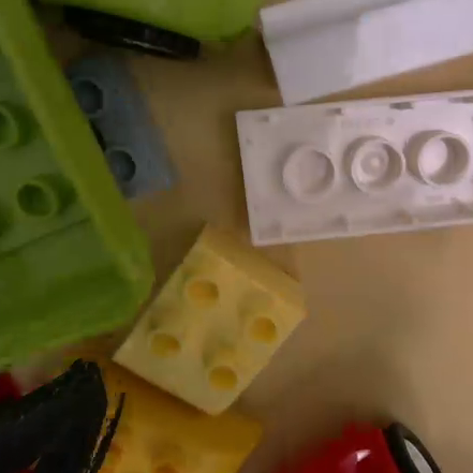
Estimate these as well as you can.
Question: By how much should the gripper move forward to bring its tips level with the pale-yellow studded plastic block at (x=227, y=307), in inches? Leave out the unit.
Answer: 0.6

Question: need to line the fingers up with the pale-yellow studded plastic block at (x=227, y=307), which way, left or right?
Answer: left

